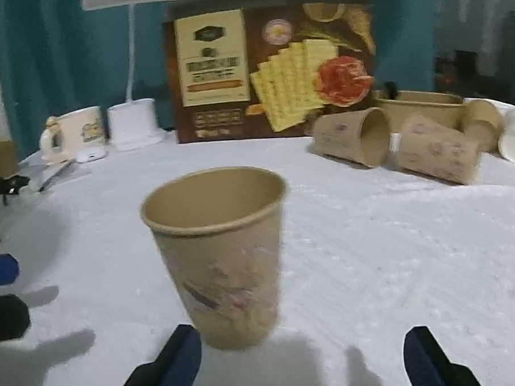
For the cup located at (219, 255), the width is 6 centimetres.
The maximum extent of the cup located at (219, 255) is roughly 10 centimetres.
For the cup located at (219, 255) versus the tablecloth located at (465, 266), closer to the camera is the cup.
